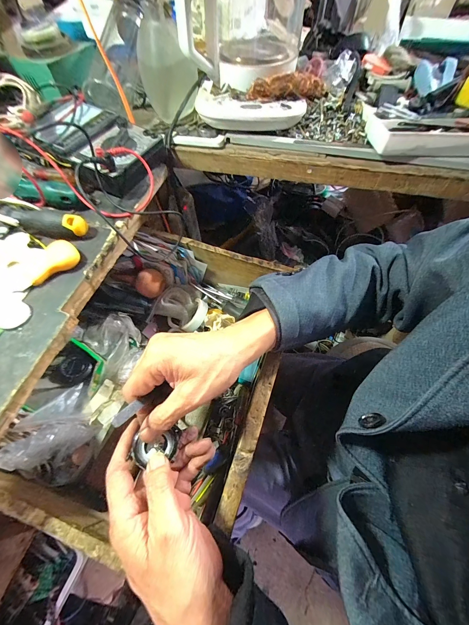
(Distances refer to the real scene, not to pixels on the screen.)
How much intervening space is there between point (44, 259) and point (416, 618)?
1.533ft

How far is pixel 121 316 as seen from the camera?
432 millimetres

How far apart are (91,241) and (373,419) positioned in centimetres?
36.4

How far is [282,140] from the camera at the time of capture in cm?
38.7

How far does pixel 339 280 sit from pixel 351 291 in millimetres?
22

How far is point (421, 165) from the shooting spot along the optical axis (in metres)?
0.358

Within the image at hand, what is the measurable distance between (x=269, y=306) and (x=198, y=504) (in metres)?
0.265

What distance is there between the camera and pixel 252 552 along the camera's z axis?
2.585ft

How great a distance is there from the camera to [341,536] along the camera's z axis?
0.718 ft

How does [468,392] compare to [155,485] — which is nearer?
[468,392]

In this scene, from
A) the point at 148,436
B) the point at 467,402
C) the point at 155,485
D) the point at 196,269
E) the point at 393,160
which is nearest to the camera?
the point at 467,402

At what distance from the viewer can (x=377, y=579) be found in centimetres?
20.6

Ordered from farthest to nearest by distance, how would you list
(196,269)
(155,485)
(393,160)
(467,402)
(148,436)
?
(196,269), (393,160), (148,436), (155,485), (467,402)

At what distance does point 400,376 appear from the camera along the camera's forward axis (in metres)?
0.242

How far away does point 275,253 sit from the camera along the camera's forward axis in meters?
0.738

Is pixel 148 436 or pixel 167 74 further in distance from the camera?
pixel 167 74

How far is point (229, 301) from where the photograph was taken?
0.448m

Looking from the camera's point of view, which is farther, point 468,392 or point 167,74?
point 167,74

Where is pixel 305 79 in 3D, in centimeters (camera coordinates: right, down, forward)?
(10.4, -34.3, 38.1)

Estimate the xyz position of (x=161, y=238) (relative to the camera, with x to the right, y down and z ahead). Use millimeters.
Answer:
(-122, -125, 434)

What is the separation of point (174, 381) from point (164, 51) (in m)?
0.463

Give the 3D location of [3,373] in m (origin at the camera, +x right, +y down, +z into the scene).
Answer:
(-0.213, 0.056, 0.239)

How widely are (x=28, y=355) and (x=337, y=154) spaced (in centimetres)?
45.6
